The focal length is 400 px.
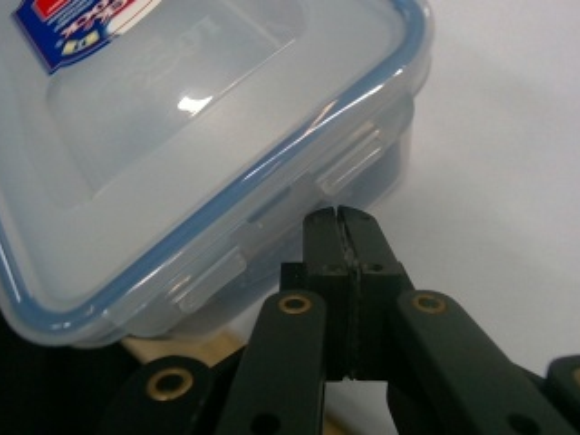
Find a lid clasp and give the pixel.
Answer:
[354,154]

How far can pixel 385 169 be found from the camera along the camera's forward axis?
0.557ft

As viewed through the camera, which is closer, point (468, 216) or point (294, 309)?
point (294, 309)

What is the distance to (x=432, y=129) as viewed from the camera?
0.172m

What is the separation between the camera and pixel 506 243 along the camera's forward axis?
0.147m

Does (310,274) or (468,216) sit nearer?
(310,274)

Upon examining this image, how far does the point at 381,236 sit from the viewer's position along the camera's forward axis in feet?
0.309

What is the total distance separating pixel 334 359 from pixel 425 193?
0.103 meters

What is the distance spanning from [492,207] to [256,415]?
5.38 inches

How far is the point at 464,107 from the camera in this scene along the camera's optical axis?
0.564 feet

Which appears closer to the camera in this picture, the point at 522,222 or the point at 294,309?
the point at 294,309

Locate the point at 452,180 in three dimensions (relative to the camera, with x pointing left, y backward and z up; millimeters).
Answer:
(-67, -161, 15)

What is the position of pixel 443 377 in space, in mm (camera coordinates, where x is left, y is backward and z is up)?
(-21, -54, -22)

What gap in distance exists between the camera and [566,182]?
0.491 feet

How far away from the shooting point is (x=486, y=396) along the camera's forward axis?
0.050 meters

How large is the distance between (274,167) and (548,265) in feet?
0.368

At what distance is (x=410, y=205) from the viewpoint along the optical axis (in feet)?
0.531

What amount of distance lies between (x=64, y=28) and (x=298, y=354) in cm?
22.0
